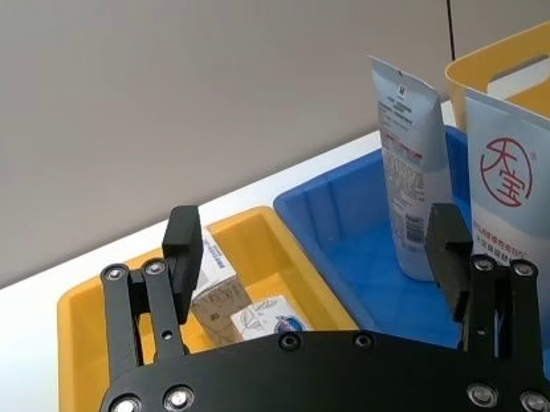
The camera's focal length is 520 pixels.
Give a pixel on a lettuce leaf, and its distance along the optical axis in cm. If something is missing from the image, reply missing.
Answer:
missing
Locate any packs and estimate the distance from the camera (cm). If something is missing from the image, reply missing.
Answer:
(219, 290), 32.8 cm
